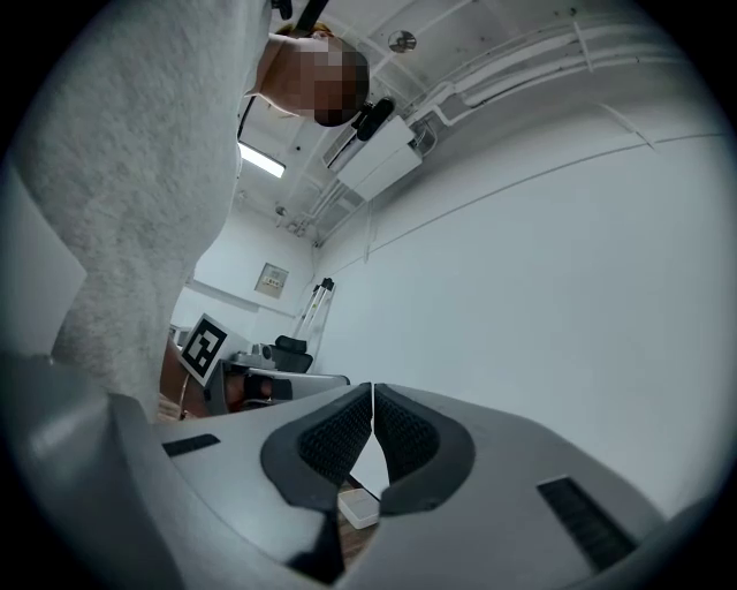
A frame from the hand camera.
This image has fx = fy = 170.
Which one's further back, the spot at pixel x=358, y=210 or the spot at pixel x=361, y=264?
the spot at pixel x=358, y=210
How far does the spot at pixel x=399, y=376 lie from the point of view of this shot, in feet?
3.1 ft
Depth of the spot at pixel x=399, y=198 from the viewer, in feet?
5.7 ft
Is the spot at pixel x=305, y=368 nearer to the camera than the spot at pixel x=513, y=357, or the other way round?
the spot at pixel x=513, y=357
